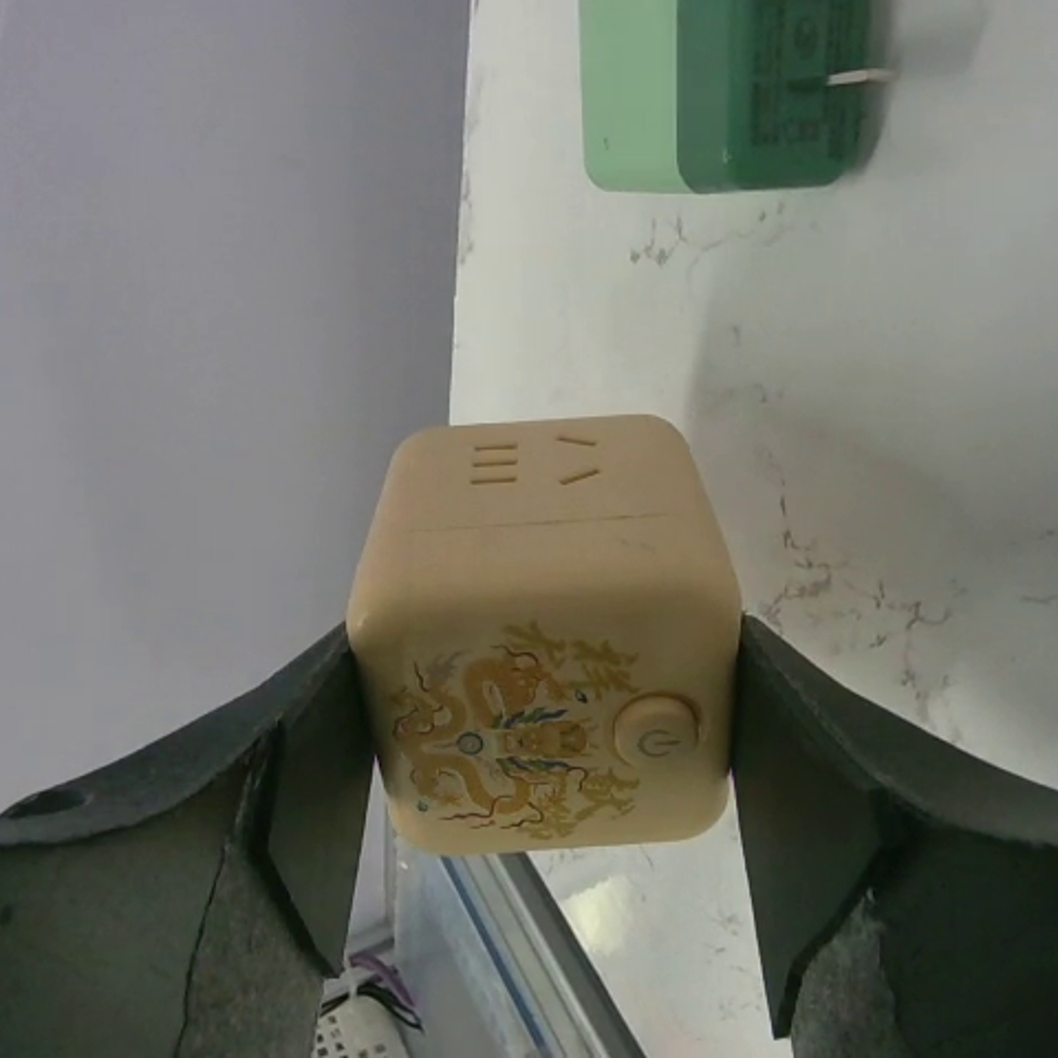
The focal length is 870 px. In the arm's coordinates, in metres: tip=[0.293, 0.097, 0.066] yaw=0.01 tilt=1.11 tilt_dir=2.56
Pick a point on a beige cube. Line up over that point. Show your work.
Beige cube: pixel (543, 618)
Spot straight below the gripper: (789, 574)
Offset right in the image ≈ 0.023 m, after correcting for the viewing angle (in raw pixels, the point is left of the landing spot)
Offset up in the image ≈ 0.018 m, after correcting for the viewing angle (in raw pixels, the point is below the landing spot)
Image right, in the arm's axes = (cos(yaw), sin(yaw)) = (cos(0.01), sin(0.01)) = (1.000, 0.010)
Image up, in the arm's axes = (-sin(yaw), cos(yaw)) = (-0.010, 1.000)
Move = offset right * image right + offset up * image up = 0.023 * (1.000, 0.010) + 0.018 * (-0.010, 1.000) = (0.023, 0.018) m
Target = tip + move = (0.293, 0.097) + (0.023, 0.018) = (0.316, 0.115) m
Distance to move = sqrt(0.023^2 + 0.018^2) = 0.029 m
Lined up already (within 0.02 m)? 0.029 >= 0.02, so no
